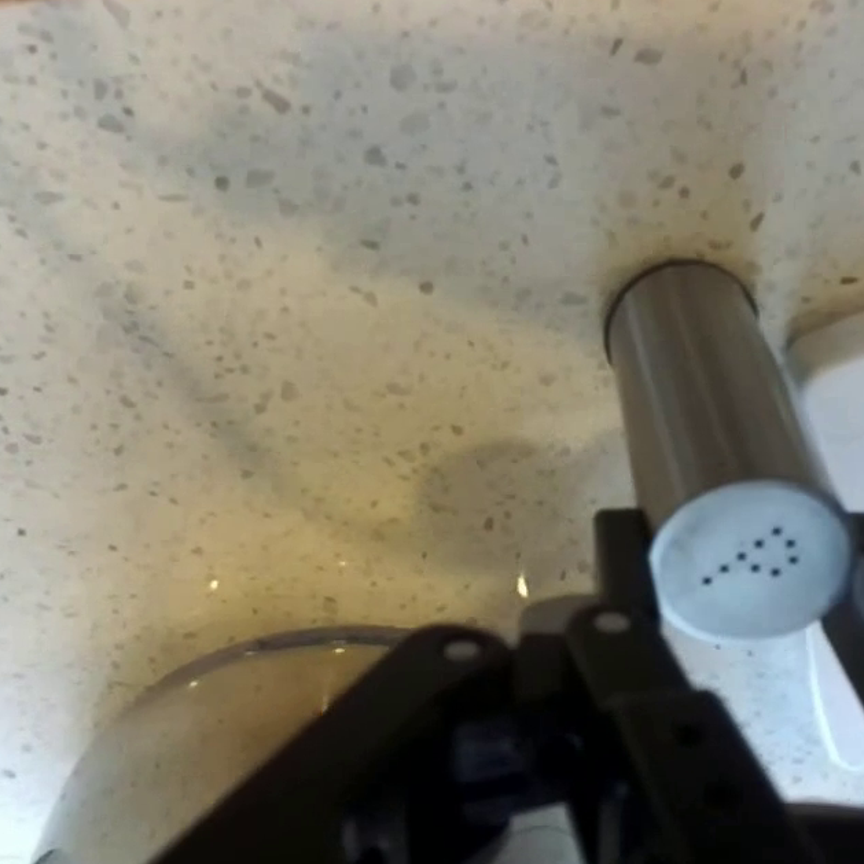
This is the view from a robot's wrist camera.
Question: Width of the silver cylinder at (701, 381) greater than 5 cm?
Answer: No.

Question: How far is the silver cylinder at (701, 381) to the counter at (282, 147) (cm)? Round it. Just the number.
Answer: 9

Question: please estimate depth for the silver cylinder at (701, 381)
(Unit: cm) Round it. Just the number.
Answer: 17

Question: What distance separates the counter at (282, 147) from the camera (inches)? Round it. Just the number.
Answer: 8

